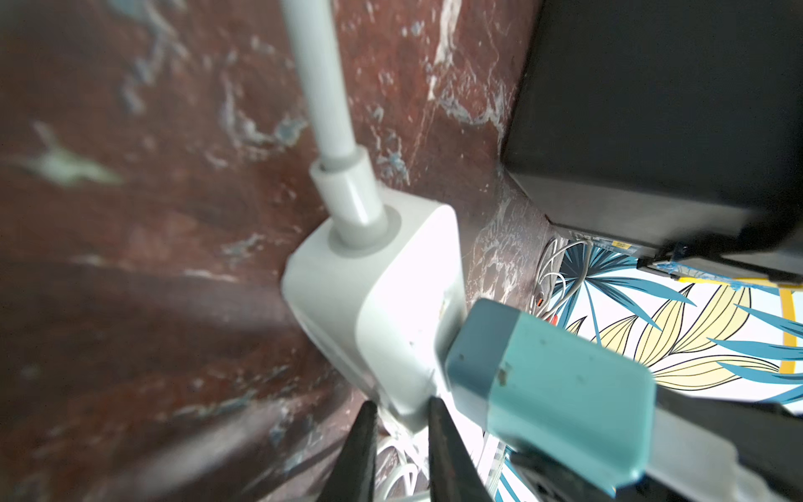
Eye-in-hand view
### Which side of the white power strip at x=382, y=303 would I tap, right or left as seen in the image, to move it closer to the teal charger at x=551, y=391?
Left

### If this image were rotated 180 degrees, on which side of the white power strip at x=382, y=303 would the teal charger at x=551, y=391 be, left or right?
Left

